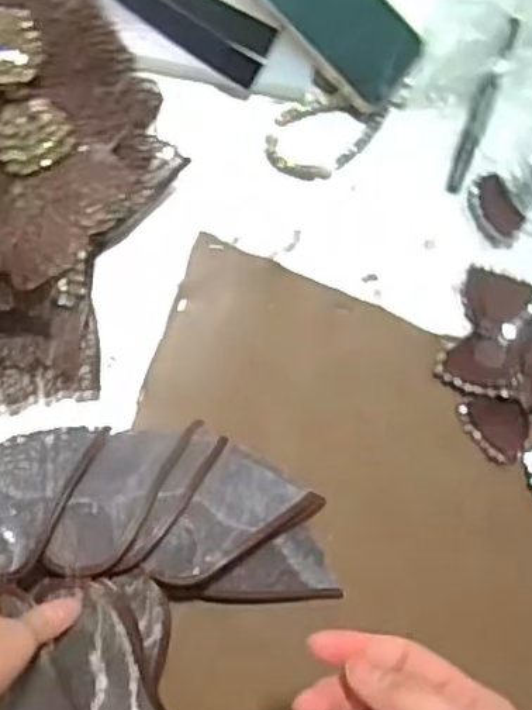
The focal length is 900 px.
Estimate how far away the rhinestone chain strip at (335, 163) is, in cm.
66.3
